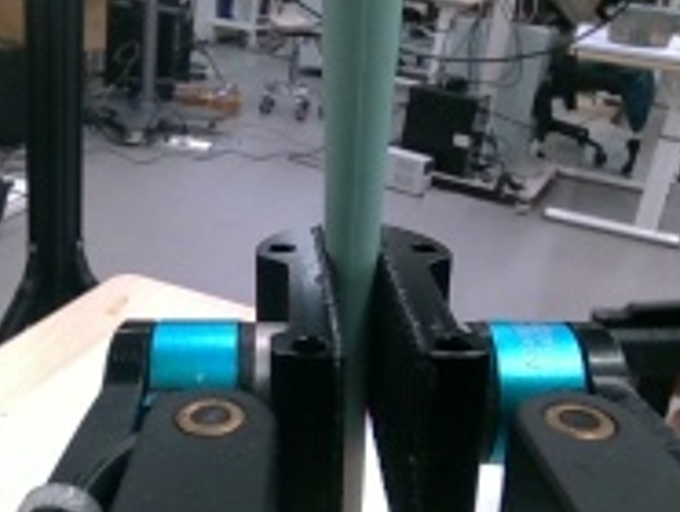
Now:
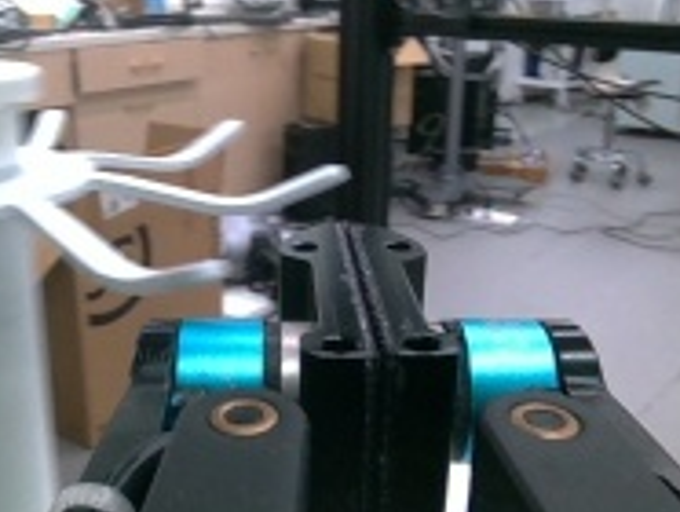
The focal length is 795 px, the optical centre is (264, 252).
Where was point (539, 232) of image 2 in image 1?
[232, 158]
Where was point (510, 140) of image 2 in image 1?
[204, 76]
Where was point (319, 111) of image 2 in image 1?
[9, 31]
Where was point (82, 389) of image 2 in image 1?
out of view
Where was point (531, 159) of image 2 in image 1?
[224, 92]
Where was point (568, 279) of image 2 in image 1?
[259, 199]
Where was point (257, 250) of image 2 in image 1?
out of view
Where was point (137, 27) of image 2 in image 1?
out of view
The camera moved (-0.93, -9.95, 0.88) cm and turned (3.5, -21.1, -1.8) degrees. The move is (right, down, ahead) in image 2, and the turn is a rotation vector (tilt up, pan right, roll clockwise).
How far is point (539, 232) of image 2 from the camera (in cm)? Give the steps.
In image 1: (232, 158)
Lens distortion: small
Corrected for the turn = (232, 158) rotated by (-3.5, 21.1, 1.8) degrees = (536, 207)
Shift in y = 207 - 232 = -25 px
Pixels from centre = 207 - 252 = -45 px
Depth = (focal length · move down - pixels from centre · move ahead) / shift = (795 · (-9.95) - (-45) · 0.88) / (-25) = (-7910.25 - (-39.6)) / (-25) = -7870.65 / (-25) = 314.8 cm
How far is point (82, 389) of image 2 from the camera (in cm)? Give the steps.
In image 1: out of view, so can't triangulate
Depth by eye ≈ 179.9 cm
